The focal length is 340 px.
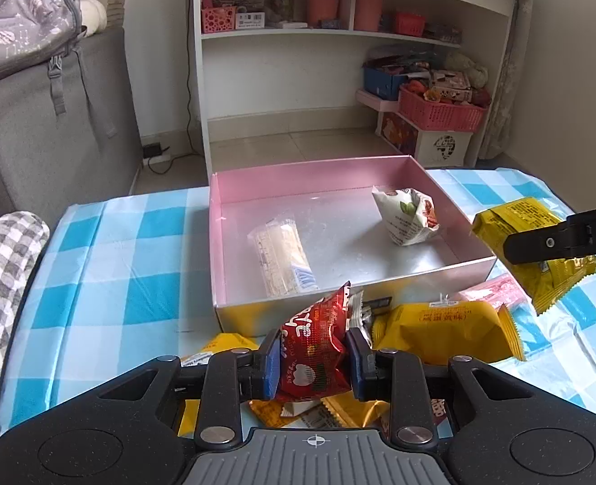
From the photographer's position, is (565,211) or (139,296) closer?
(139,296)

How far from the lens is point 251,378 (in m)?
0.10

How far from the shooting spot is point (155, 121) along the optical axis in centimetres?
109.4

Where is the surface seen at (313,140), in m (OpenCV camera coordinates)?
(0.057, -0.397, 1.282)

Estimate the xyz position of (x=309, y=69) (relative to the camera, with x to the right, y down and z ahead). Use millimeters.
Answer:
(38, -671, 1189)

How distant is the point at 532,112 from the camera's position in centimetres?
90.6

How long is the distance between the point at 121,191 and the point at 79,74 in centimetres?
36.5

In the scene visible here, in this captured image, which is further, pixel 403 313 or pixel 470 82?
pixel 470 82

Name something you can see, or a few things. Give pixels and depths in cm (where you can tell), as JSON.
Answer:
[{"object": "pink box", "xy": [407, 283], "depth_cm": 26.1}, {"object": "red snack packet", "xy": [316, 349], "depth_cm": 12.9}, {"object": "clear wafer packet", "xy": [283, 256]}, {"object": "white nut packet", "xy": [407, 216], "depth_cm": 32.1}]

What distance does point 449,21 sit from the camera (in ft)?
3.39

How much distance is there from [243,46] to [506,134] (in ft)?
3.35

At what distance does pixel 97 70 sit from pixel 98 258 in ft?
1.83

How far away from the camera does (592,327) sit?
0.26m

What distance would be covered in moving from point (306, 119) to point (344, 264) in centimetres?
112.2

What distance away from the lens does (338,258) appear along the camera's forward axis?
33.5cm

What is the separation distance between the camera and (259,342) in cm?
25.9

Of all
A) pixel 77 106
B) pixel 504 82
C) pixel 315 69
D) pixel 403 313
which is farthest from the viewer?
pixel 315 69

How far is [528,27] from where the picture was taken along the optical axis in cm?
74.8
